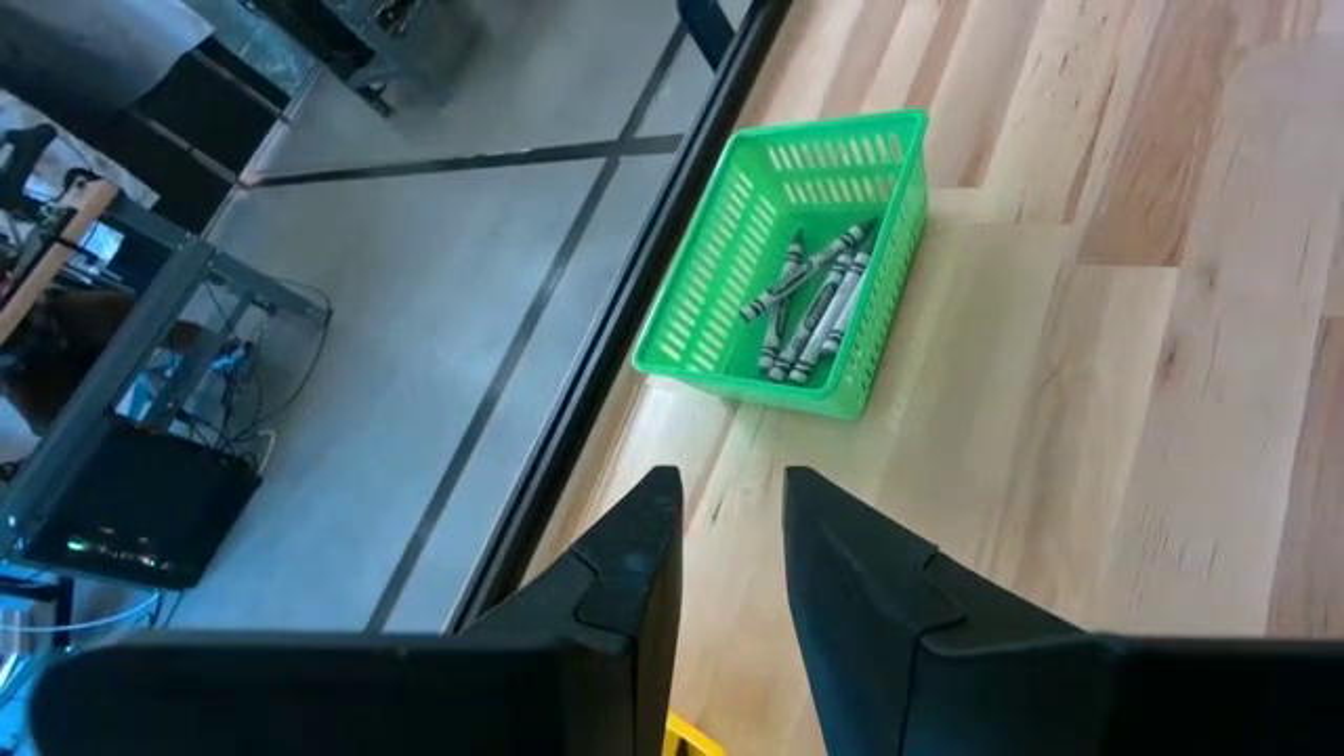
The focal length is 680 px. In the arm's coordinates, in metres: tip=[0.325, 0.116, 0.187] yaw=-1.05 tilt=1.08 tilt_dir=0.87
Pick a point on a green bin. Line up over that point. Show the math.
Green bin: at (788, 265)
Spot straight below the gripper: (1000, 702)
Offset right in the image ≈ -0.048 m
Offset up in the image ≈ 0.225 m
Image right, in the arm's axes = (cos(yaw), sin(yaw)) = (cos(-1.05), sin(-1.05)) = (0.498, -0.867)
Image up, in the arm's axes = (-sin(yaw), cos(yaw)) = (0.867, 0.498)
Move = offset right · image right + offset up · image up = -0.048 · (0.498, -0.867) + 0.225 · (0.867, 0.498) = (0.171, 0.154) m
Target = tip + move = (0.325, 0.116) + (0.171, 0.154) = (0.496, 0.270) m
Distance to move = √(0.171² + 0.154²) = 0.230 m
Lined up to begin with (within 0.02 m)? 0.230 ≥ 0.02, so no
